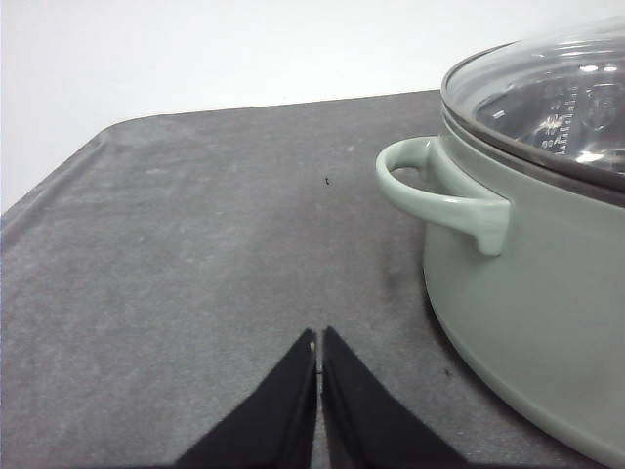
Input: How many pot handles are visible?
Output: One
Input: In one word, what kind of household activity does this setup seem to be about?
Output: Cooking
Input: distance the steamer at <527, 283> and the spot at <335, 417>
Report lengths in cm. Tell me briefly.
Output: Straight-line distance, the steamer at <527, 283> to the spot at <335, 417>: 11.0 cm.
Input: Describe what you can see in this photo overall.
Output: A pale green pot with a clear lid and a looped side handle sits on the right side of a dark grey surface, partly cut off by the frame. The rest of the surface is mostly bare, with a plain white background behind it. Dark gripper fingers show at the bottom edge.
